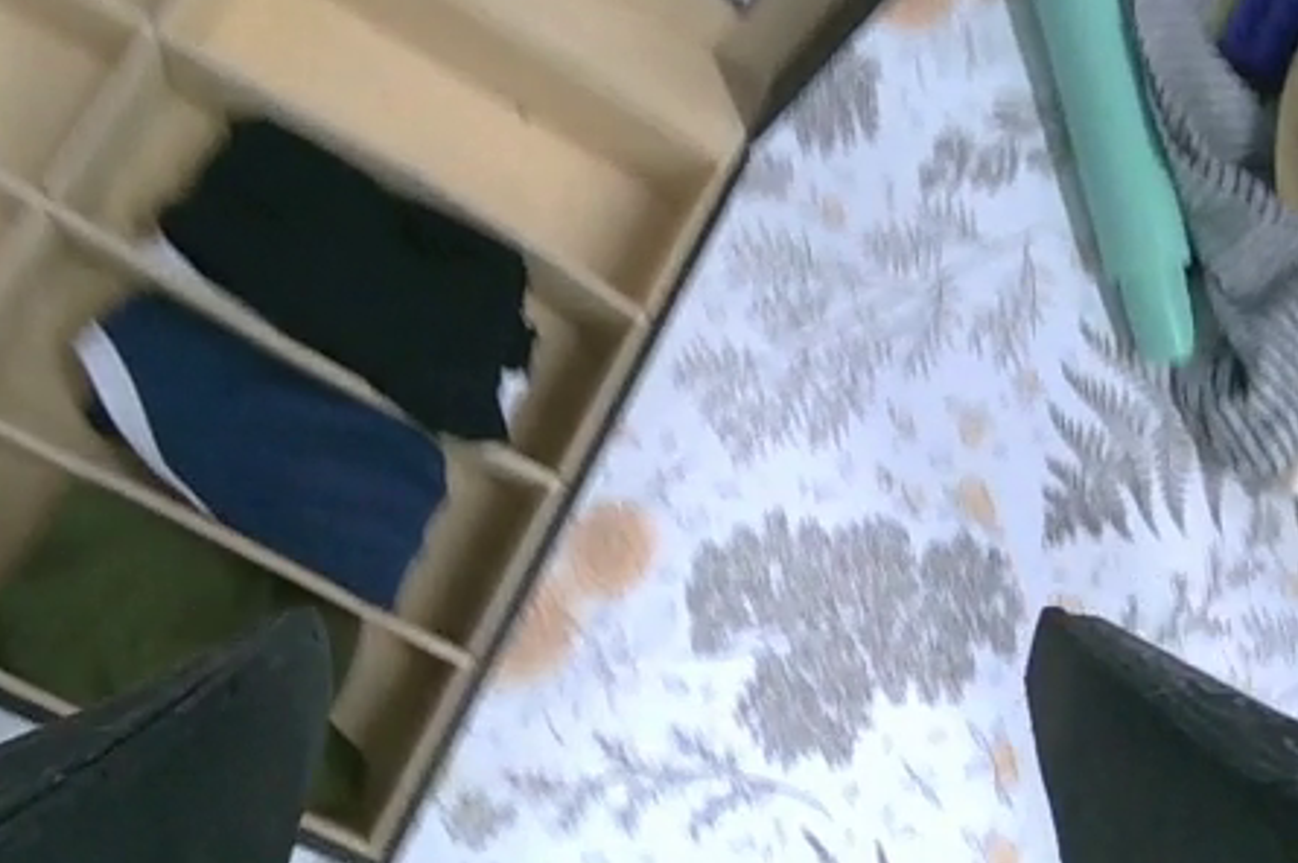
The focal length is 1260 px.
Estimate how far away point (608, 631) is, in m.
0.421
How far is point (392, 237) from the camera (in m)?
0.371
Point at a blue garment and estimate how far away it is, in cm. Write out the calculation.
Position in the image: (287, 459)
Opposite edges: (76, 350), (425, 532)
Span in the image = √((425 - 76)² + (532 - 350)²) = 394 px
Real span ≈ 10.4 cm
Depth = focal length × real span / span in the image = 1260 × 10.4 / 394 = 33.3 cm
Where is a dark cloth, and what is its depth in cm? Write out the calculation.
Position in the image: (354, 263)
Opposite edges: (207, 164), (515, 369)
Span in the image = √((515 - 207)² + (369 - 164)²) = 370 px
Real span ≈ 10.6 cm
Depth = focal length × real span / span in the image = 1260 × 10.6 / 370 = 36.1 cm
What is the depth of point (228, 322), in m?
0.349
